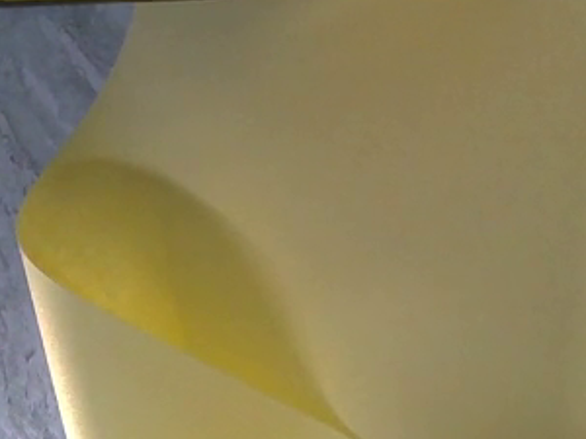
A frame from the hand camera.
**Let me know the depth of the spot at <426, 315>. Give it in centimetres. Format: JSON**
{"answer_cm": 9}

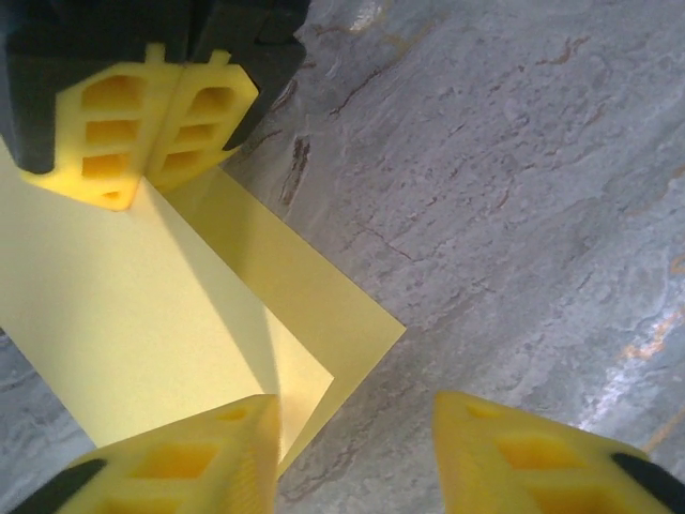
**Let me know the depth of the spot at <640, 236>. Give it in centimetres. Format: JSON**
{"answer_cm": 12}

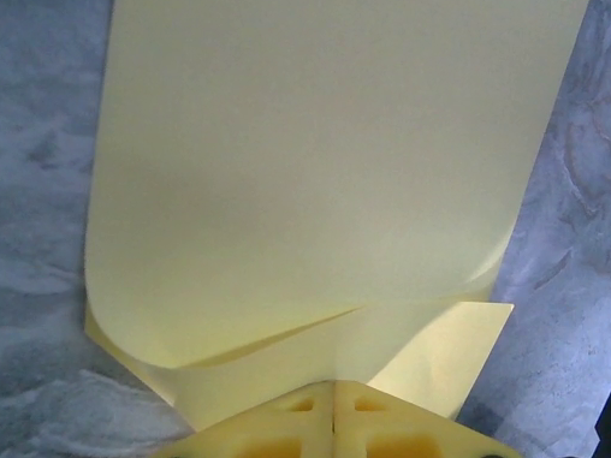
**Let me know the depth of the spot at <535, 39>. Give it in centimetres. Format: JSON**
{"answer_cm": 10}

